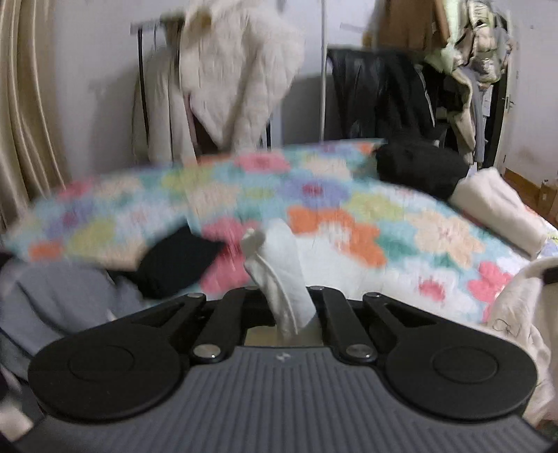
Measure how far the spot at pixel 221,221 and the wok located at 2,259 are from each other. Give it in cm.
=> I can't answer that: there isn't a wok in the photo.
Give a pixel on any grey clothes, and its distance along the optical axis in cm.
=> 70,296, 18.0 cm
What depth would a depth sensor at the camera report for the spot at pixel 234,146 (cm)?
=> It's roughly 90.9 cm from the lens.
